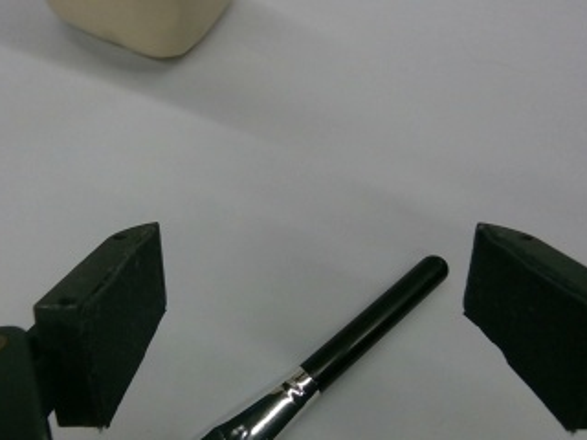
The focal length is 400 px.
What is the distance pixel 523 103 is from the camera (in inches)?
8.86

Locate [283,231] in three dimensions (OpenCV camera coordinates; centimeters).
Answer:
(-0.4, 0.5, 16.8)

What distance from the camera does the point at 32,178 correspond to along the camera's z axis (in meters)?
0.160

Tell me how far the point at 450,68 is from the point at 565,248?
0.113 m

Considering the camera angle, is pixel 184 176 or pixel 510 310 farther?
pixel 184 176

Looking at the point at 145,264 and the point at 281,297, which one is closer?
the point at 145,264

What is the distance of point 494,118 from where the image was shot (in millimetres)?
217

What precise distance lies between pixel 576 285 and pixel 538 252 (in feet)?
0.042

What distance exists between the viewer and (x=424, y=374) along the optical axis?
151mm

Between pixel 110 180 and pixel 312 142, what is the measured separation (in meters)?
0.092

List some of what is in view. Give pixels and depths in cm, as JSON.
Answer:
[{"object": "brush", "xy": [332, 365], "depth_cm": 14.0}]

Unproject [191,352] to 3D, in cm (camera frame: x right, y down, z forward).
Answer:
(-3.6, 4.7, 14.1)

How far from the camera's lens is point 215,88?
0.195 metres

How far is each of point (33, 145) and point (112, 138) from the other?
0.106ft

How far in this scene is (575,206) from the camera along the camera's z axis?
0.198 metres

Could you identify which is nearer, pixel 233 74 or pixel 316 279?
pixel 316 279

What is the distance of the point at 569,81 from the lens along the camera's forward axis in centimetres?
24.0

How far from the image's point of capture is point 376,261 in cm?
16.9
